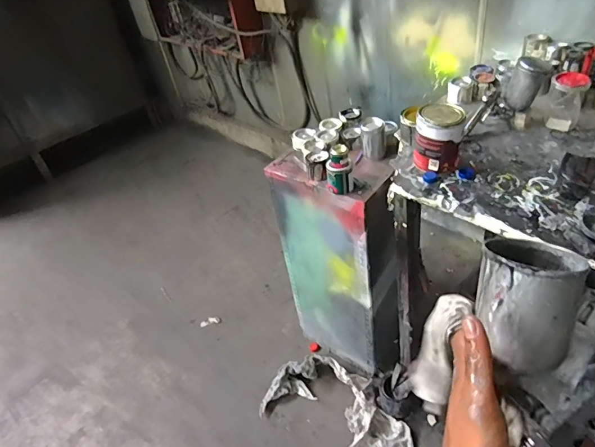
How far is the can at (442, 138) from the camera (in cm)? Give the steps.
Edge pixels: (439, 102), (439, 173)
Physical size ≈ 16.7 cm
Size in the image = 173 − 102 = 71 px
Focal length ≈ 410 px
Depth = focal length × physical size / size in the image = 410 × 16.7 / 71 = 96.4 cm
